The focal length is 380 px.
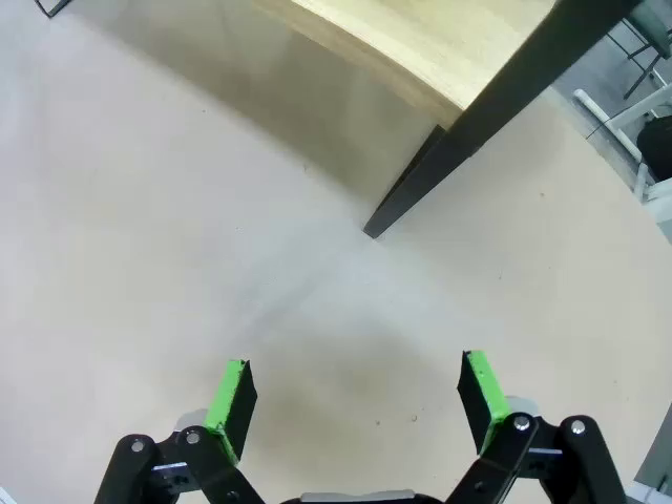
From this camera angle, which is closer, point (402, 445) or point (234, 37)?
point (402, 445)

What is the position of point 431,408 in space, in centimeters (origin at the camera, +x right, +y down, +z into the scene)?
(6.7, 10.6, 24.9)

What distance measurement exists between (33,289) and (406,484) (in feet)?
1.05

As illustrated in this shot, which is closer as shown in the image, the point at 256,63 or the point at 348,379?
the point at 348,379

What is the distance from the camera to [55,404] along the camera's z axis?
216mm

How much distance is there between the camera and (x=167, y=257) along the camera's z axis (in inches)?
9.51

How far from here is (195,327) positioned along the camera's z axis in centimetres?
23.8

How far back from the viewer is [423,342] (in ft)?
0.83

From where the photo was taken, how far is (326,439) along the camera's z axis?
9.38 inches

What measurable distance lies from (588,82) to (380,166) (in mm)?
1396

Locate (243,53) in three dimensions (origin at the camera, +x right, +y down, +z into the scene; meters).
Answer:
(-0.076, -0.167, 0.268)

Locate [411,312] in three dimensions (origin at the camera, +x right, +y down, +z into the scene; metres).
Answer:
(0.051, 0.036, 0.256)

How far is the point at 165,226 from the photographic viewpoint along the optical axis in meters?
0.24

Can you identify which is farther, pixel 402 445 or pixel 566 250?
pixel 566 250

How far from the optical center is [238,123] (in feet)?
0.85

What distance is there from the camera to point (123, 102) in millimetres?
251

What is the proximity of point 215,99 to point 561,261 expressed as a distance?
0.30 m

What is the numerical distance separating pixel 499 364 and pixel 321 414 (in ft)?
0.45

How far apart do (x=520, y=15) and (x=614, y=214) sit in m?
0.27

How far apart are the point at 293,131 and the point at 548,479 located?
255mm

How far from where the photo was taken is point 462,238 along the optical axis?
0.27 meters
